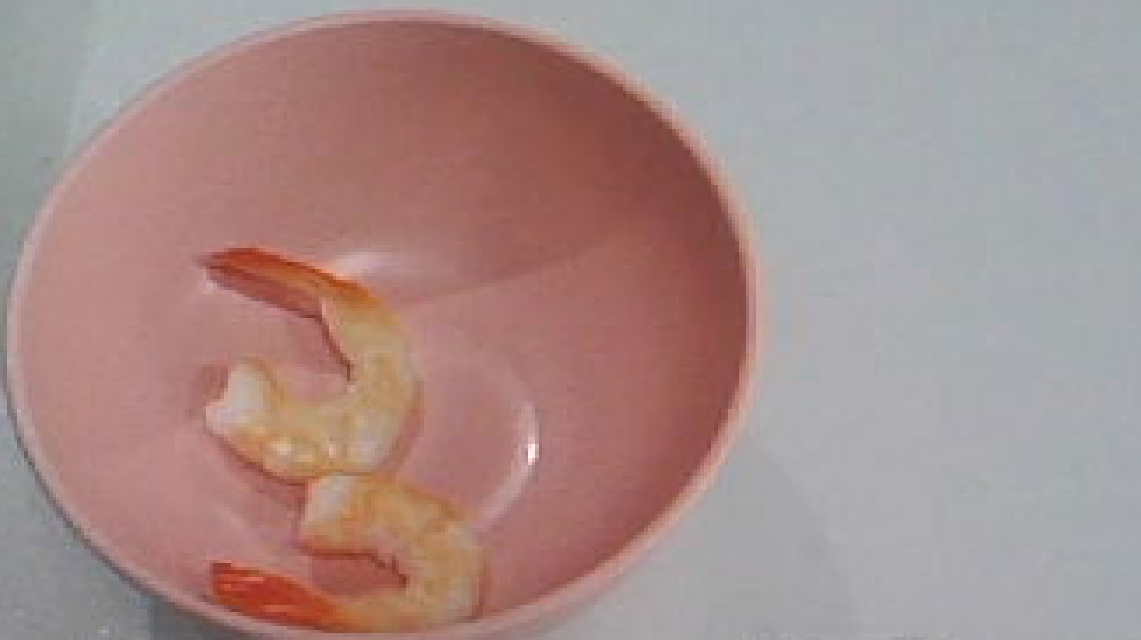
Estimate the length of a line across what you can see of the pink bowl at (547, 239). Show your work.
Actual span ≈ 13.3 cm
Edges: (49, 198), (715, 464)
Apparent span = sqrt((715 - 49)^2 + (464 - 198)^2) = 717 px
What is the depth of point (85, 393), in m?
0.318
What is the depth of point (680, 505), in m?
0.280
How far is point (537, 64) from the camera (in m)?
0.341
